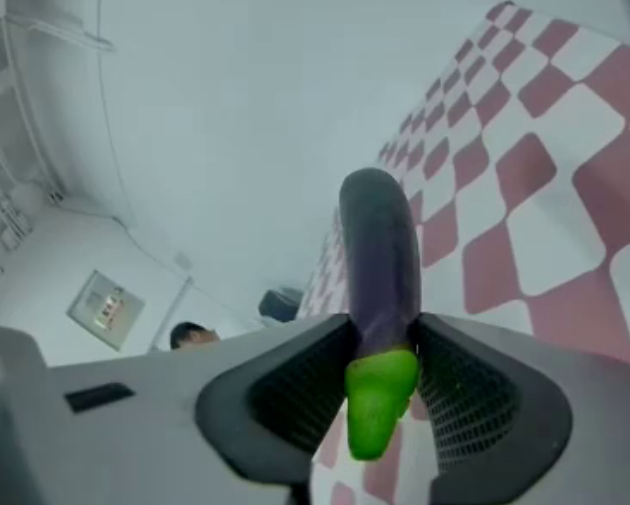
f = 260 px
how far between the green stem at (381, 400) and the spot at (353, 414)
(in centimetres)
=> around 1.4 centimetres
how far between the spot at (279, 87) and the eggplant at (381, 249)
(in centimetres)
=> around 82.0 centimetres
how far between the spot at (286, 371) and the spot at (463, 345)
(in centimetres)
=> around 5.5 centimetres
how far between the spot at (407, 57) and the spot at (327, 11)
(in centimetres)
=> around 26.1 centimetres
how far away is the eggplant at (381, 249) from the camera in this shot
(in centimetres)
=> around 10.6 centimetres
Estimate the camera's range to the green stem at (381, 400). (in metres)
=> around 0.098 metres
